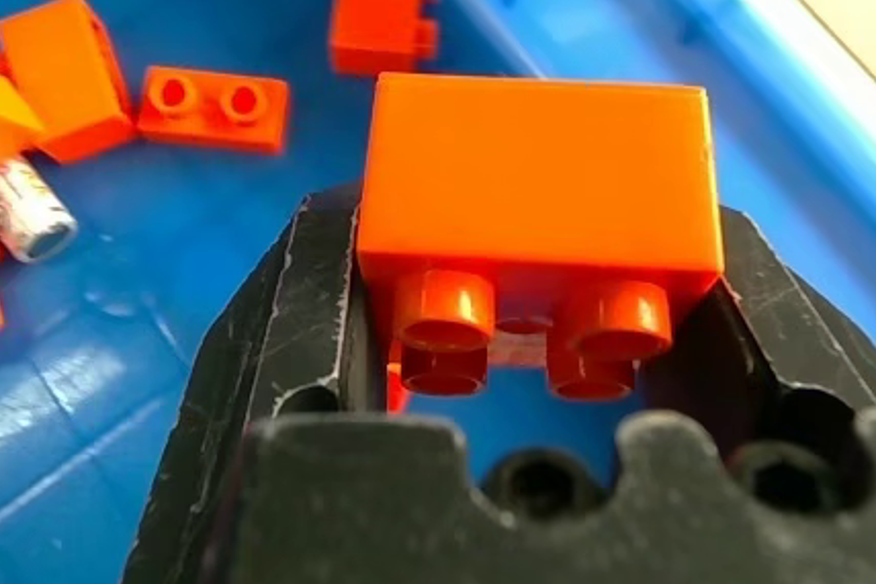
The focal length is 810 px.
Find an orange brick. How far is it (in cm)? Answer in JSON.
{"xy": [56, 54], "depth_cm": 17.0}
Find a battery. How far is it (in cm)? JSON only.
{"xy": [15, 201], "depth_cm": 16.3}
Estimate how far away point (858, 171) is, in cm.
12.6
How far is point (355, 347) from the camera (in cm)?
6.8
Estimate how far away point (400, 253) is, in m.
0.072
